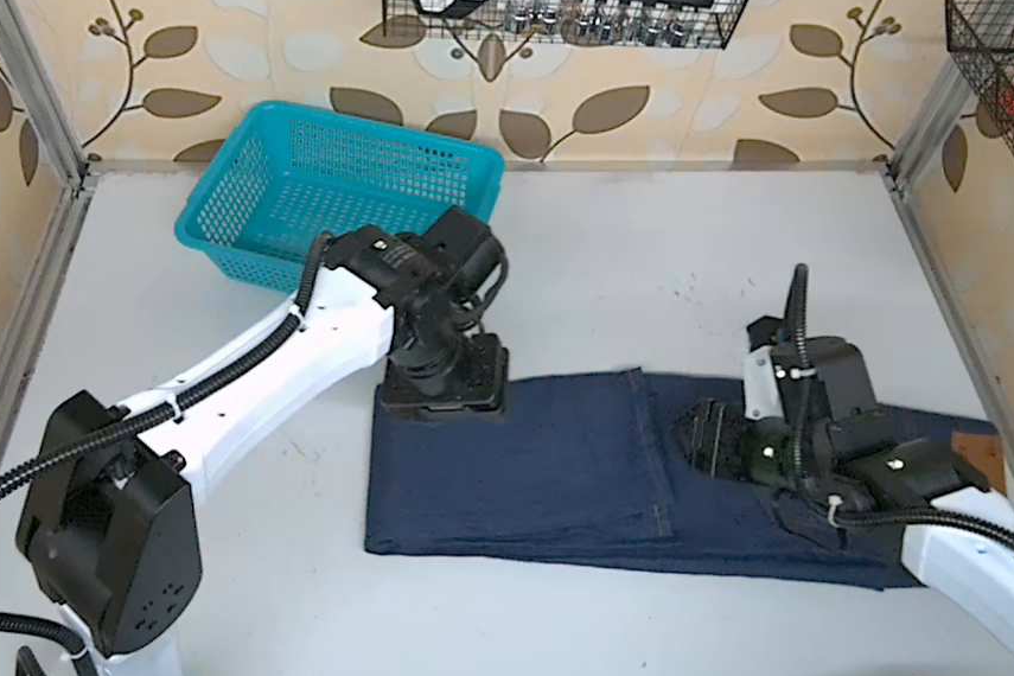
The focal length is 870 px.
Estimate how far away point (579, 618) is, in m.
0.858
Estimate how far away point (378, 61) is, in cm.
111.4
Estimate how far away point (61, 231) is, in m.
1.225
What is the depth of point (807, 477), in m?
0.639
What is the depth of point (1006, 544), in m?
0.528
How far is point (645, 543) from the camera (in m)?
0.875
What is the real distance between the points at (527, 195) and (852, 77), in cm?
45.3
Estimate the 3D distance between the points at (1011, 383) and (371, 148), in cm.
83.8
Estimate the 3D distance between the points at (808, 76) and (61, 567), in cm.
103.4
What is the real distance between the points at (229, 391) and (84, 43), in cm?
77.1
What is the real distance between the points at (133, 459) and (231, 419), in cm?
5.9
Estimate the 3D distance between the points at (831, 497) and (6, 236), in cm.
96.9
